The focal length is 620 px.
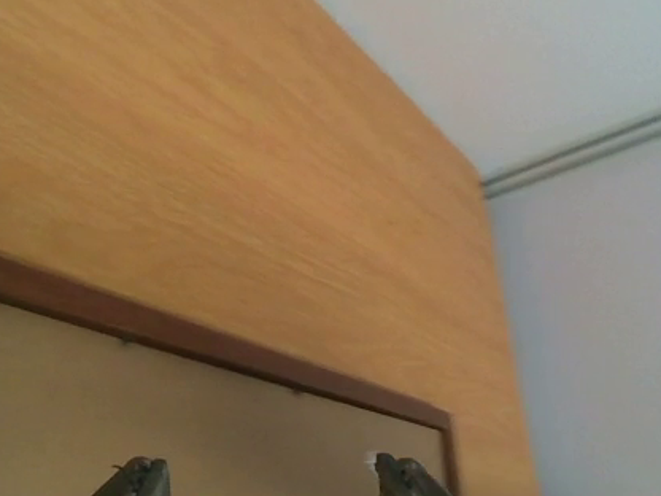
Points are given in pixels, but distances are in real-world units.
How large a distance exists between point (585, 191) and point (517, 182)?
0.302 ft

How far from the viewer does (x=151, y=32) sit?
15.41 inches

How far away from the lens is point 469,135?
85.0cm

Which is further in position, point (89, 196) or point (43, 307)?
point (89, 196)

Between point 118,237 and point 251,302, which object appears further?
point 251,302

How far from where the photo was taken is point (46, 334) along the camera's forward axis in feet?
0.840

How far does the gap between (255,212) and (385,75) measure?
0.359 m

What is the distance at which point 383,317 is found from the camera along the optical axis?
0.532m

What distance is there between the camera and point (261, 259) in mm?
413

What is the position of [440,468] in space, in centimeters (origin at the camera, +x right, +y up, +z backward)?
(9.0, -18.1, -51.3)

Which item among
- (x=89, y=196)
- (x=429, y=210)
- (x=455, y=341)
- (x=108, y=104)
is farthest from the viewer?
(x=429, y=210)

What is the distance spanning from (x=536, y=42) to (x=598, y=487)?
1.637 ft

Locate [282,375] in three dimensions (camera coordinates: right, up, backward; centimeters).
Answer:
(-3.0, -7.7, -37.1)

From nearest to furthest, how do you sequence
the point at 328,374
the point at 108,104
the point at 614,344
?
1. the point at 108,104
2. the point at 328,374
3. the point at 614,344

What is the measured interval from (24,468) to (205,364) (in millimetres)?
115

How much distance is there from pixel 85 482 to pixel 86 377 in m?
0.045

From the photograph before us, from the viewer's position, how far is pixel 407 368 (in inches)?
21.25

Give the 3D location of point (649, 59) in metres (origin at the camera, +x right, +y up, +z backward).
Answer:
(0.357, 0.211, -0.742)

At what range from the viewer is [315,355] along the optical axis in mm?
430

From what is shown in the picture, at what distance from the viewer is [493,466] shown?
0.628 metres

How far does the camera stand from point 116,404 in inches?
10.83

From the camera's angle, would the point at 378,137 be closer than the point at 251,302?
No

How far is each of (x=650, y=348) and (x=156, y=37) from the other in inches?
25.40
